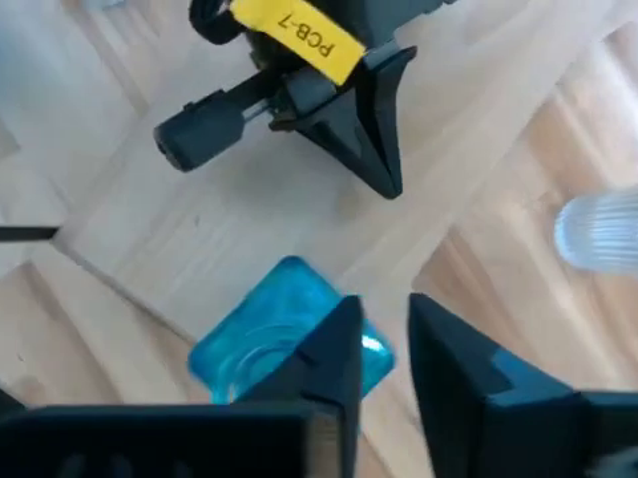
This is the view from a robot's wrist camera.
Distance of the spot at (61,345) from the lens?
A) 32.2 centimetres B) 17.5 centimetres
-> A)
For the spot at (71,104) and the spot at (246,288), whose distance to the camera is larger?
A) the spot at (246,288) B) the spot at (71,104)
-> B)
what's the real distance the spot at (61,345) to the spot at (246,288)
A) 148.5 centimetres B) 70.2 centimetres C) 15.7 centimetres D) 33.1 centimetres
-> C)
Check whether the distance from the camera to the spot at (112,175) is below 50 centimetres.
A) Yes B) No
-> A)
